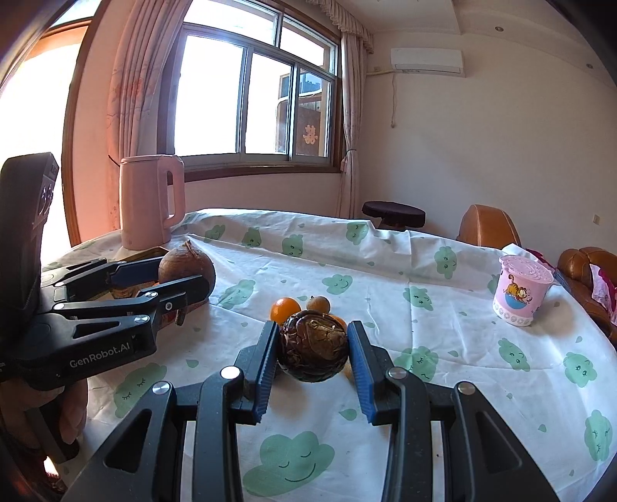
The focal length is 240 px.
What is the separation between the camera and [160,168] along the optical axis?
413 millimetres

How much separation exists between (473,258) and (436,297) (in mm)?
129

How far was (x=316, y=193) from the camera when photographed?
6.953ft

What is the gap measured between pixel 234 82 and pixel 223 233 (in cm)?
141.1

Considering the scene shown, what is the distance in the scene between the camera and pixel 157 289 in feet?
0.391

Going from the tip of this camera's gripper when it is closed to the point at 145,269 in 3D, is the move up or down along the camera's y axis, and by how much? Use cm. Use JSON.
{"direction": "up", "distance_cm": 3.4}

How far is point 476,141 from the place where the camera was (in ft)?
5.388

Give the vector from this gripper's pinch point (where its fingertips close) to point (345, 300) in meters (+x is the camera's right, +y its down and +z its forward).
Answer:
(0.045, 0.009, 0.186)

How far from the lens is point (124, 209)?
0.410 m

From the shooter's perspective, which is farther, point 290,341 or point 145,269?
point 145,269

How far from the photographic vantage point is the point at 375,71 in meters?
1.905

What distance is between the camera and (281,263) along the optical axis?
410 millimetres

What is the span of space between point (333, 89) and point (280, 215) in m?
2.219

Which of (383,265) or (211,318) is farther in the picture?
(383,265)

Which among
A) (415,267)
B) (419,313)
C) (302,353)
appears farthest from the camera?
(415,267)

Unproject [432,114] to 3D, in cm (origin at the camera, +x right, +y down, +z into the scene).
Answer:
(122.6, -154.0, 180.7)

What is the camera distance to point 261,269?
385mm

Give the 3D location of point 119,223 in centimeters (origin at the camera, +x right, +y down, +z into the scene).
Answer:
(-88.9, -19.8, 82.1)

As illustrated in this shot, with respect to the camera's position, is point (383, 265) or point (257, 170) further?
point (257, 170)

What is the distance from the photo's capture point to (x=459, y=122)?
1675 millimetres

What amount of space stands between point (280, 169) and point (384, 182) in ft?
4.046

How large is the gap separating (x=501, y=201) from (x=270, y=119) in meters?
2.229

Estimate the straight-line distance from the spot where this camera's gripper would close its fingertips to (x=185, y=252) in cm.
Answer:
10.7

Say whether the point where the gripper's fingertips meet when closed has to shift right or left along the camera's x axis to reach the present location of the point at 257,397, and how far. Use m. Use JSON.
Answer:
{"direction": "left", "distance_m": 0.019}

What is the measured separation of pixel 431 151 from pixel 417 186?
0.406 m

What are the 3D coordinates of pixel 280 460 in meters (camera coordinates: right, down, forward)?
(-0.021, 0.132, 0.120)

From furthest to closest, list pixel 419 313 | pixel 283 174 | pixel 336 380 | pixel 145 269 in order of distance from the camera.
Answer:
pixel 283 174 > pixel 419 313 > pixel 336 380 > pixel 145 269
